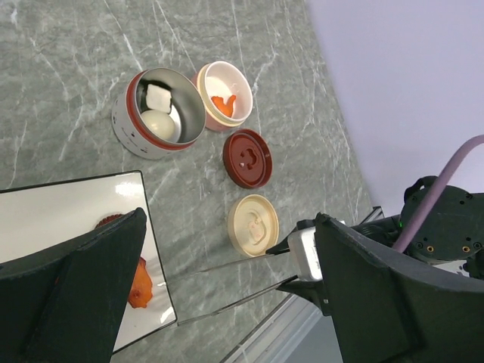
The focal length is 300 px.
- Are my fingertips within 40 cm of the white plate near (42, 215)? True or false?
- True
